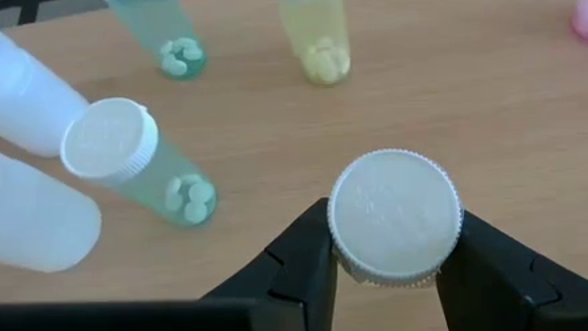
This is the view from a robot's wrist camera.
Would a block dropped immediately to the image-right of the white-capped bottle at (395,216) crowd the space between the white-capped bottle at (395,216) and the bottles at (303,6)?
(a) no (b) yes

(a)

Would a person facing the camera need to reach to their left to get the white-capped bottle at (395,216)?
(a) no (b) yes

(b)

